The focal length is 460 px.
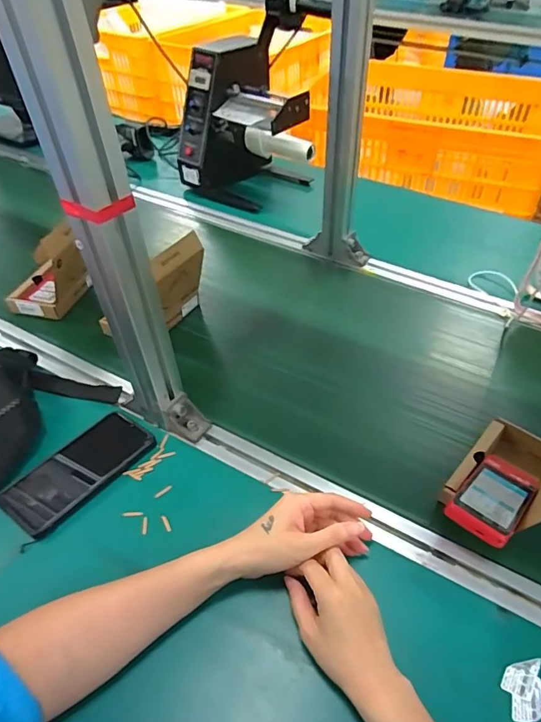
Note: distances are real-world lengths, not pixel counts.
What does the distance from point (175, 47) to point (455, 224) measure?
4.752ft

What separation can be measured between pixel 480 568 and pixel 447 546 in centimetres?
3.8

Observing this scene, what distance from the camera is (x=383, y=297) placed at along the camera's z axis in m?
0.794

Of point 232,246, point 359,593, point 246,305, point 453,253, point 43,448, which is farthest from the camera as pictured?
point 453,253

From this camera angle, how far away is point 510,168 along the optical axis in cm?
120.6

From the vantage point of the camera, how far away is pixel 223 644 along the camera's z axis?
378 mm

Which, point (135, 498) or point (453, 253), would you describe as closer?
point (135, 498)

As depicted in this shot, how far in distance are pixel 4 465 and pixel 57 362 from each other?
196 mm

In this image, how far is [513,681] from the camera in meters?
0.338

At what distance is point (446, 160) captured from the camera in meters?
1.266

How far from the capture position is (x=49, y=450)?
54.8 cm

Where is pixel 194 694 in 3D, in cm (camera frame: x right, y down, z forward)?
(-6.5, 28.2, 35.2)

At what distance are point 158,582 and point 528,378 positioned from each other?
1.813 feet

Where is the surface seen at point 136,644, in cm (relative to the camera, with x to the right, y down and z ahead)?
(-11.2, 23.6, 35.7)

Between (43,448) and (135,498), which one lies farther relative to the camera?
(43,448)

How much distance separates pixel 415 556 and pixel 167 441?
31.1 cm

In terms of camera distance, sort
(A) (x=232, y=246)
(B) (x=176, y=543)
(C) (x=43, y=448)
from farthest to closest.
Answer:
(A) (x=232, y=246) → (C) (x=43, y=448) → (B) (x=176, y=543)

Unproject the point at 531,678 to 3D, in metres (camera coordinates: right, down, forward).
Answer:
(0.221, 0.267, 0.338)

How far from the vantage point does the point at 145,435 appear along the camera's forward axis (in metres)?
0.547

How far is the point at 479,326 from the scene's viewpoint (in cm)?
72.1

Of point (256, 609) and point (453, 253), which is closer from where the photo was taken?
point (256, 609)

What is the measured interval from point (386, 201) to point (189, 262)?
0.603 metres

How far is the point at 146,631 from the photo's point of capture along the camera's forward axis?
360 millimetres
